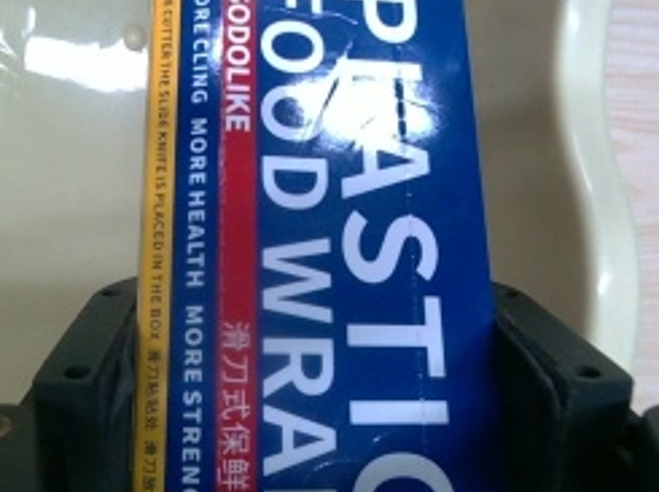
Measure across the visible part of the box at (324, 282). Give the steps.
True span ≈ 5.0 cm
Opposite edges: (141, 282), (488, 282)
Span in pixels = 488 − 141 = 347 px
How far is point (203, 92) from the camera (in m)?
0.086
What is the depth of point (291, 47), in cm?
8.8
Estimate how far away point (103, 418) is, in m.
0.069
